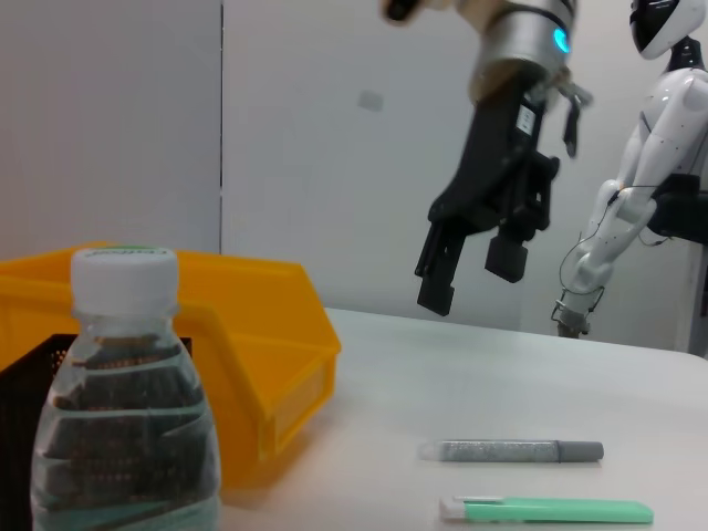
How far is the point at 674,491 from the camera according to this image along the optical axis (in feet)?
1.448

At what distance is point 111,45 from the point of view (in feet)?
2.188

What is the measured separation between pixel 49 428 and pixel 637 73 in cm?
249.2

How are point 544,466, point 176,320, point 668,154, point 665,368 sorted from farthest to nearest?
point 668,154, point 665,368, point 544,466, point 176,320

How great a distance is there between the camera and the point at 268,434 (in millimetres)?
397

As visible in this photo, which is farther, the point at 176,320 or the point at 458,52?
the point at 458,52

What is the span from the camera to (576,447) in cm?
47.4

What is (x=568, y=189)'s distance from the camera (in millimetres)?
2461

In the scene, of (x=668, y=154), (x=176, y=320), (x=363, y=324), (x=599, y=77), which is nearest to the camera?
(x=176, y=320)

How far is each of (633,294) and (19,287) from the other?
2373mm

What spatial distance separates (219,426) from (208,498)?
0.578 ft

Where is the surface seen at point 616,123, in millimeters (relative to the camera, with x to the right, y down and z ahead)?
(944, -508, 2380)

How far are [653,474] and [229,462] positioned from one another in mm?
285

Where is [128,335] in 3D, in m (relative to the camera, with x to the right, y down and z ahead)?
(-0.067, 0.021, 0.210)

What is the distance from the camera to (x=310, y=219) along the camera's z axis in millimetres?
884

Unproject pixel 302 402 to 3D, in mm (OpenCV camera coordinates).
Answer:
(-30, 90, 452)

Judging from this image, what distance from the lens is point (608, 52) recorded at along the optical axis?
2347mm

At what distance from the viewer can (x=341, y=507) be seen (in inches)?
15.94

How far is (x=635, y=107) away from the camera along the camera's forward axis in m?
2.353

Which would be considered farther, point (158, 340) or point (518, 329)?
point (518, 329)

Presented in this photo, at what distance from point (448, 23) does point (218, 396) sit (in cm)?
58.2

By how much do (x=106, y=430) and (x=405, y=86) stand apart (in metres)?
0.693

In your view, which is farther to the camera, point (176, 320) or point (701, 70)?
point (701, 70)
